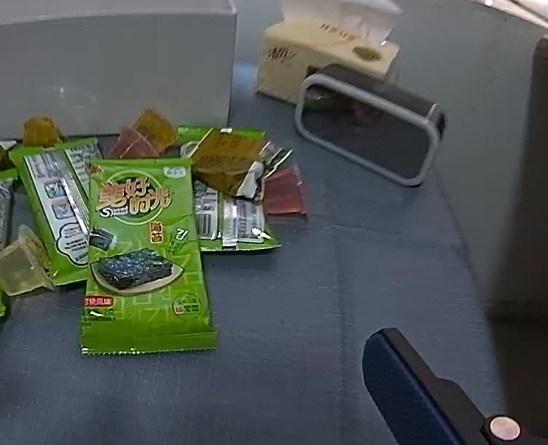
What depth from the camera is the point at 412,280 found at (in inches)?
12.76

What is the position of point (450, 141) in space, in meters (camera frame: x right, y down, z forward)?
(0.310, -0.133, 0.724)

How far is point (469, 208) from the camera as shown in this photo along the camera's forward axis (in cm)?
82.3

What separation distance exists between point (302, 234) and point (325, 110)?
13.2cm

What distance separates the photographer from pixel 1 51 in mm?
298

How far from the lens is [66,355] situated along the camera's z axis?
23.0 cm

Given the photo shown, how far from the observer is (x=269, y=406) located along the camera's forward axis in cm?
23.6

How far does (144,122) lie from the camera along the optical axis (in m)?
0.364

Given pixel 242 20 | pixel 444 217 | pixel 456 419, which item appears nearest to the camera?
pixel 456 419

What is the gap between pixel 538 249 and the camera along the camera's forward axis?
2.956 feet

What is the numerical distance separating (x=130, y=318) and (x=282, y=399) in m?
0.097

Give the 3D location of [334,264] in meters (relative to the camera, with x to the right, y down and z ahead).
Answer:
(0.044, 0.030, 0.322)

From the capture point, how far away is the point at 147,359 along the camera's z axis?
24.1 cm

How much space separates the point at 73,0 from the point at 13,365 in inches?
17.20

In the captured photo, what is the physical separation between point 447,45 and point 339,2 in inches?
11.50

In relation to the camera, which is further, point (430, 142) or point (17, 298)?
point (430, 142)

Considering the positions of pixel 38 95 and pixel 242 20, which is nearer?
pixel 38 95

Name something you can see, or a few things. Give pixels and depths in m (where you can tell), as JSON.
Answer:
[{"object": "clear jelly cup", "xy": [25, 264]}, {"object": "tissue box", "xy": [327, 60], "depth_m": 0.423}, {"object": "open white box", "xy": [79, 60], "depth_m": 0.329}, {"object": "dark rounded container", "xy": [371, 129], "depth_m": 0.390}]
